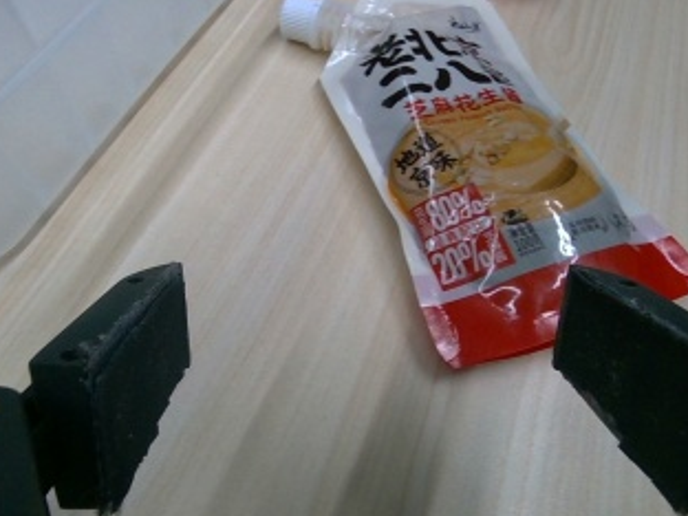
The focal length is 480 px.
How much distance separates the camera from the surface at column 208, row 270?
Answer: Roughly 0.152 metres.
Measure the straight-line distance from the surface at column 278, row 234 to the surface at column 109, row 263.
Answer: Roughly 0.055 metres.
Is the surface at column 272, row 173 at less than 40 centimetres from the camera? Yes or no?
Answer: Yes.
